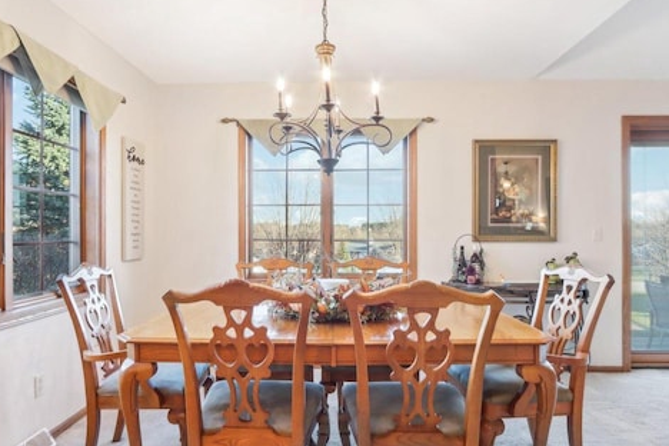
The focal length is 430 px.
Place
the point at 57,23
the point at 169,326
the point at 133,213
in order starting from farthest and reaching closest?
the point at 133,213
the point at 57,23
the point at 169,326

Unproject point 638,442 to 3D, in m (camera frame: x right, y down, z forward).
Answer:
(1.72, 1.24, 2.45)

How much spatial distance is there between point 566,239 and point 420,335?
2.89 m

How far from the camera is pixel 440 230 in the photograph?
3.80 metres

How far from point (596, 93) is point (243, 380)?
3836 millimetres

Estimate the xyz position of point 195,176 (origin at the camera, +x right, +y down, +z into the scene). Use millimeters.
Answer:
(-1252, -415, 3862)

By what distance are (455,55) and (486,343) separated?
97.4 inches

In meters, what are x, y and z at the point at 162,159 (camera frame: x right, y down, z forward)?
(-1.55, -0.57, 3.86)

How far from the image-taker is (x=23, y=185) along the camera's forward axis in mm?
2384

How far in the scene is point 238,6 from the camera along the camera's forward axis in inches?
99.3

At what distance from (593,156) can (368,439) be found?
11.1ft

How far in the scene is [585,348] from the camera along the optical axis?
1.99m

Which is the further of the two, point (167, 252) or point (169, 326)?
point (167, 252)

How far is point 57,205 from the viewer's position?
106 inches

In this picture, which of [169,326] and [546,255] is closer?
[169,326]

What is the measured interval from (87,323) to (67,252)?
84 cm

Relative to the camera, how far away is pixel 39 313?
2356 millimetres

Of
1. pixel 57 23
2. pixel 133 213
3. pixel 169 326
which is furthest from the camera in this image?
pixel 133 213

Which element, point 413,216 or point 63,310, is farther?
point 413,216

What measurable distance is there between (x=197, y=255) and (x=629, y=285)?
12.4 feet

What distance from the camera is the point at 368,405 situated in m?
1.54

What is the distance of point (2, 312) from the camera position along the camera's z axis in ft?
7.04

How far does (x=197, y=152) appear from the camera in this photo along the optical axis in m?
3.86
